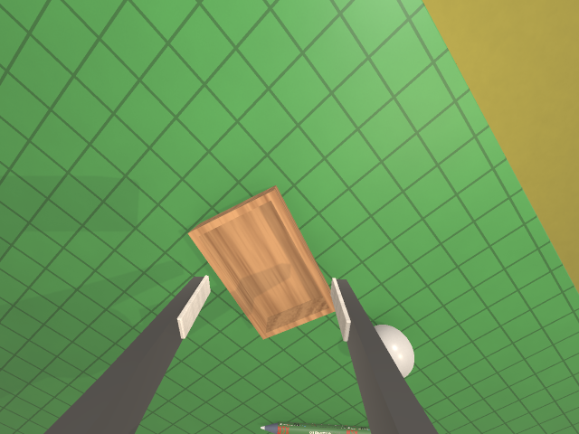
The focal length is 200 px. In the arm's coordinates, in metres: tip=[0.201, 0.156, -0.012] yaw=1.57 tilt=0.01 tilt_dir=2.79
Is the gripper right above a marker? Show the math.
Marker: at (314, 429)
Where the gripper would land: (274, 252)
Offset right in the picture ≈ 0.045 m
Offset up in the picture ≈ -0.222 m
Picture right, in the arm's axes = (cos(yaw), sin(yaw)) = (cos(1.57), sin(1.57)) = (0.001, 1.000)
Picture up, in the arm's axes = (-sin(yaw), cos(yaw)) = (-1.000, 0.001)
Move = offset right × picture right + offset up × picture up = 0.045 × (0.001, 1.000) + (-0.222) × (-1.000, 0.001) = (0.222, 0.045) m
New position = tip + move = (0.201, 0.156) + (0.222, 0.045) = (0.423, 0.201) m
Length of the move = √(0.222² + 0.045²) = 0.227 m
Lined up (within 0.02 m)? 0.227 ≥ 0.02, so no
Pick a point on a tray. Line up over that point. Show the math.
Tray: at (265, 263)
Where the gripper would land: (274, 252)
Offset right in the picture ≈ -0.008 m
Offset up in the picture ≈ -0.011 m
Picture right, in the arm's axes = (cos(yaw), sin(yaw)) = (cos(1.57), sin(1.57)) = (0.001, 1.000)
Picture up, in the arm's axes = (-sin(yaw), cos(yaw)) = (-1.000, 0.001)
Move = offset right × picture right + offset up × picture up = -0.008 × (0.001, 1.000) + (-0.011) × (-1.000, 0.001) = (0.011, -0.008) m
New position = tip + move = (0.201, 0.156) + (0.011, -0.008) = (0.212, 0.148) m
Length of the move = √(0.011² + (-0.008)²) = 0.014 m
Lined up already (within 0.02 m)? 0.014 < 0.02, so yes
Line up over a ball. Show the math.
Ball: at (397, 347)
Where the gripper would land: (274, 252)
Offset right in the picture ≈ 0.099 m
Offset up in the picture ≈ -0.068 m
Picture right, in the arm's axes = (cos(yaw), sin(yaw)) = (cos(1.57), sin(1.57)) = (0.001, 1.000)
Picture up, in the arm's axes = (-sin(yaw), cos(yaw)) = (-1.000, 0.001)
Move = offset right × picture right + offset up × picture up = 0.099 × (0.001, 1.000) + (-0.068) × (-1.000, 0.001) = (0.068, 0.099) m
New position = tip + move = (0.201, 0.156) + (0.068, 0.099) = (0.269, 0.255) m
Length of the move = √(0.068² + 0.099²) = 0.120 m
Lined up already (within 0.02 m)? 0.120 ≥ 0.02, so no
